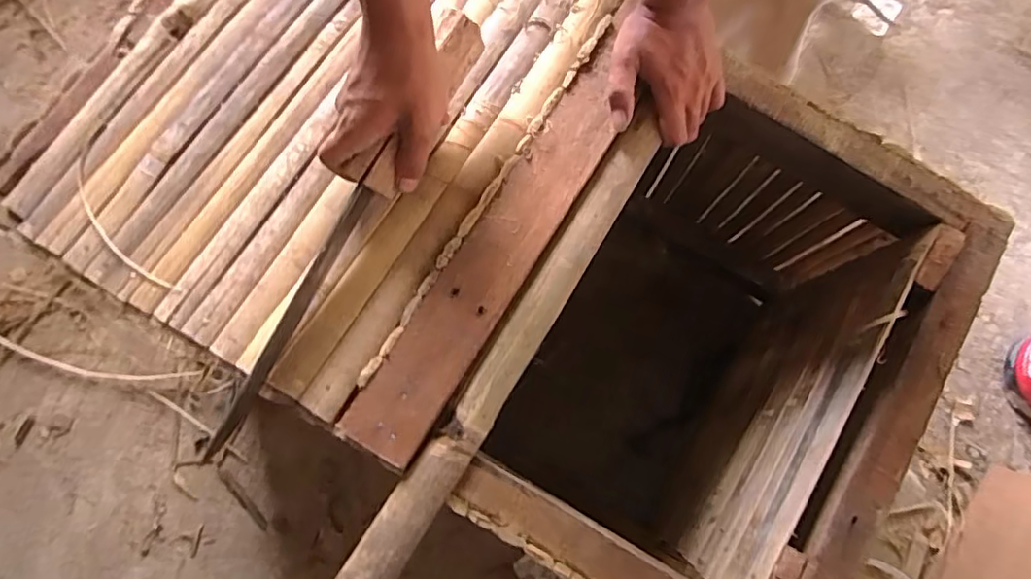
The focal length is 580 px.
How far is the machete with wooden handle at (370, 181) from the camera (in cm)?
45.1
